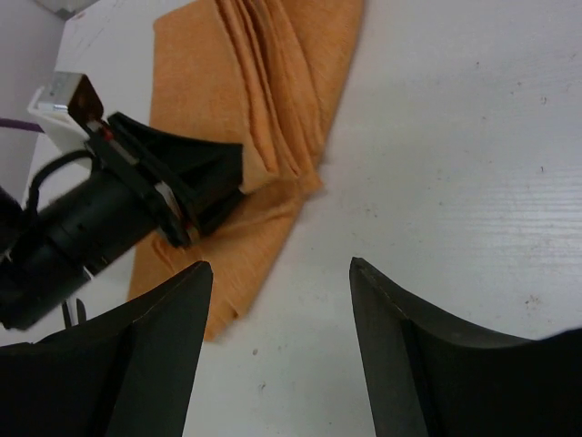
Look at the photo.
**What's the spatial distance between the spot at (82, 406) and the spot at (521, 118)? Give it in cm. Format: JSON**
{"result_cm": 25.7}

**If I'm looking through this camera, how far away is the spot at (17, 238)? Give it in cm. Format: JSON**
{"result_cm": 20.7}

**The spot at (521, 118) vs the spot at (384, 322): is the first one nearer the camera? Format: JSON**
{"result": false}

**Distance from camera to the spot at (87, 256): does it exceed 50 cm? Format: JSON**
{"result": false}

**Work out which of the spot at (564, 122) and the spot at (82, 406) is closer to the camera. Format: JSON**
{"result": "spot at (82, 406)"}

**Less than 20 cm from the camera: is that where the spot at (336, 69) is? Format: JSON**
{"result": false}

